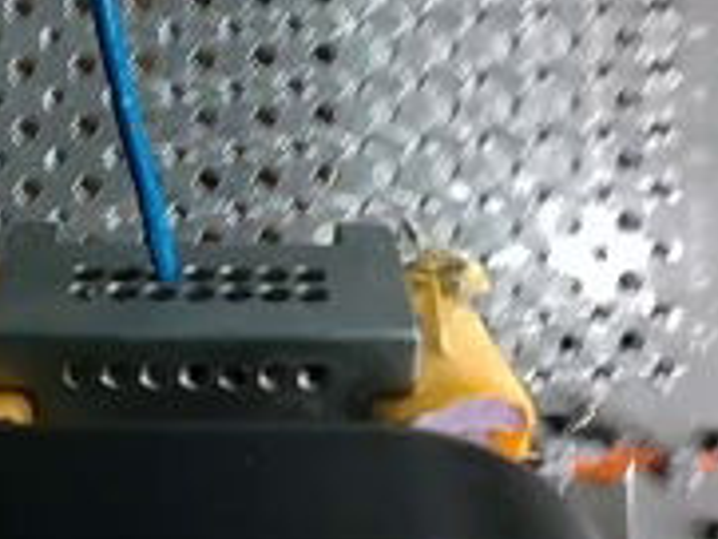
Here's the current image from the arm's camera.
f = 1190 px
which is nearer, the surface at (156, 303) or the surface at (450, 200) surface at (156, 303)
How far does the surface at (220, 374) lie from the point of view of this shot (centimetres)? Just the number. 11.7
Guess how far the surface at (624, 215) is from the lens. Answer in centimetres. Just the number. 43.0
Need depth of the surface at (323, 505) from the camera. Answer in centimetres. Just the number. 8.4
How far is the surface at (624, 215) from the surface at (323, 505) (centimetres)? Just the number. 36.1
